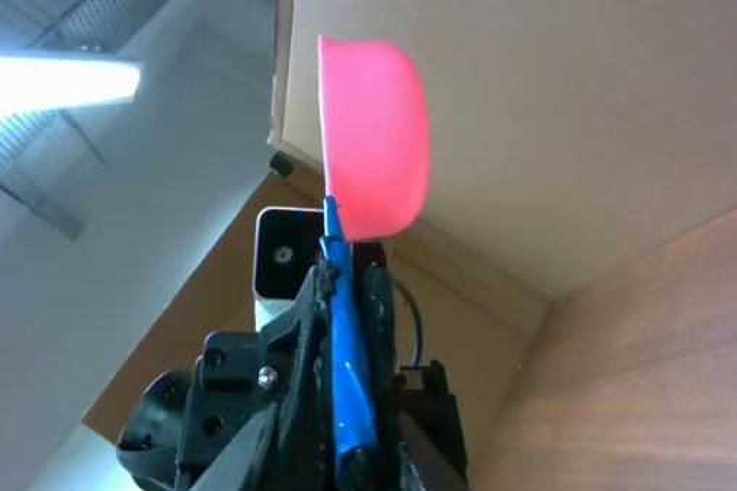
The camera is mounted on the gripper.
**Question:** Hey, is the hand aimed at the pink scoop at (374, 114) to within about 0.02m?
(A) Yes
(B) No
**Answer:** (B) No

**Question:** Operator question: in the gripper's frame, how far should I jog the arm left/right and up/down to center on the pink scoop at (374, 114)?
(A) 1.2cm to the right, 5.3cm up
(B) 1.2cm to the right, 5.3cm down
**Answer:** (A) 1.2cm to the right, 5.3cm up

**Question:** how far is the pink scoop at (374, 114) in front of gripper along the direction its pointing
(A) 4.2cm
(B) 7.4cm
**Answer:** (B) 7.4cm

